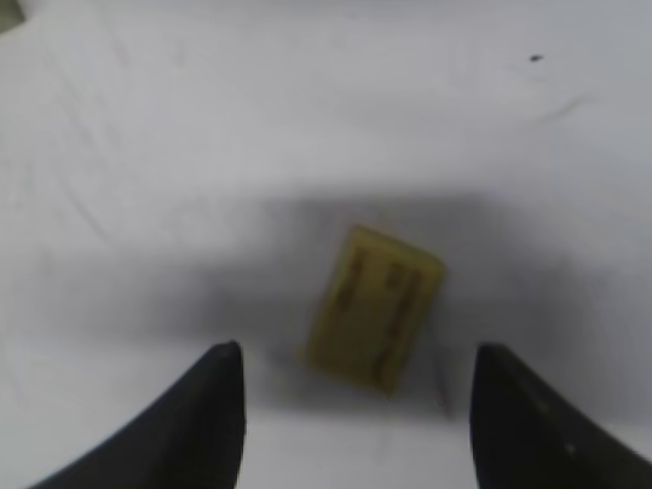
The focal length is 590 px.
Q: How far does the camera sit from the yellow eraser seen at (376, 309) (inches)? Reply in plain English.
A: The yellow eraser seen at (376, 309) sits about 5.4 inches away.
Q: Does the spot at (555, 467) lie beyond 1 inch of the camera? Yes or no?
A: yes
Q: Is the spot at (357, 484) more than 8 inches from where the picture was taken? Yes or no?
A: no
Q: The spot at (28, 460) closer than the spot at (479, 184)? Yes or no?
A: no
